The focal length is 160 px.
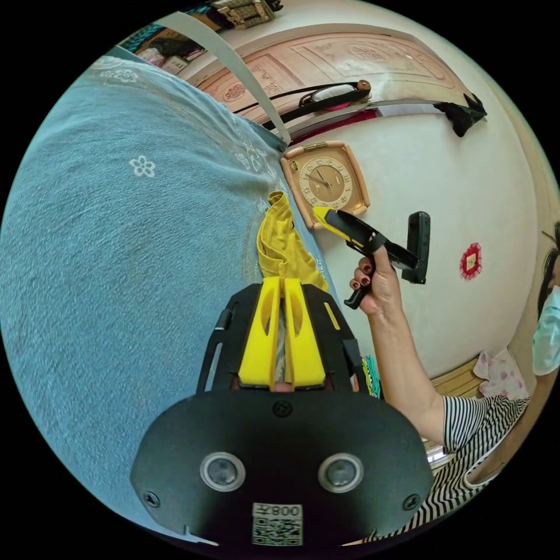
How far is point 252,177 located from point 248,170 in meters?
0.03

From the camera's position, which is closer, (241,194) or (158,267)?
(158,267)

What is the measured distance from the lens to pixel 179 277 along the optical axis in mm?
138

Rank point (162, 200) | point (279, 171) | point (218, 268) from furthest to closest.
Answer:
point (279, 171)
point (218, 268)
point (162, 200)

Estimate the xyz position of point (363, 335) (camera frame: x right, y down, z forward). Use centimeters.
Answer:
(74.9, 46.9, 139.2)

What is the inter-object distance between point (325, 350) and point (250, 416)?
4.4cm

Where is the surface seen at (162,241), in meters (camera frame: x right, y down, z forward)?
(-0.112, -0.040, 0.126)

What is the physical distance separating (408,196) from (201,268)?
122.2cm

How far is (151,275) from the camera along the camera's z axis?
0.363 ft

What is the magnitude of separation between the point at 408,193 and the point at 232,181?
1112 mm

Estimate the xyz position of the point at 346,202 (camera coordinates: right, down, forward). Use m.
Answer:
(0.373, -0.482, 0.849)

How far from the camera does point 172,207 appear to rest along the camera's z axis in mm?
140

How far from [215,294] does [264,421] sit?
6.02 inches

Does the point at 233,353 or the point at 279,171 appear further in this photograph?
the point at 279,171

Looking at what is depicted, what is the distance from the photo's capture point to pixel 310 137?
2.667 ft

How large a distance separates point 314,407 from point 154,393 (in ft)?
0.39

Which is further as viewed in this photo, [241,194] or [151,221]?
[241,194]

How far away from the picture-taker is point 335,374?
0.06m

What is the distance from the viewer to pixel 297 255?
0.51 meters

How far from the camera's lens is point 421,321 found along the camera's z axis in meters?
1.18

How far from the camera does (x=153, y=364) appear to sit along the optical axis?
9.1cm

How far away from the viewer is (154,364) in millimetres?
93

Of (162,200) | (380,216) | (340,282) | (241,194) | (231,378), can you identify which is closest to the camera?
(231,378)
